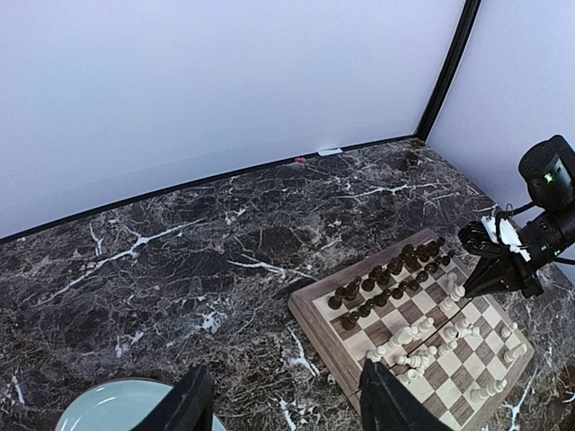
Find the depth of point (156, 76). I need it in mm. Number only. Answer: 386
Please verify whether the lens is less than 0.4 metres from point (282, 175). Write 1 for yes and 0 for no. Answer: 0
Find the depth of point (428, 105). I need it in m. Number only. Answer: 0.796
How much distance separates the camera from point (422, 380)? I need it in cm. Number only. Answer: 30.2
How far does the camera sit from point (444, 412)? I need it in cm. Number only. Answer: 27.2
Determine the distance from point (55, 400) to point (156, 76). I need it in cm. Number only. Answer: 43.9
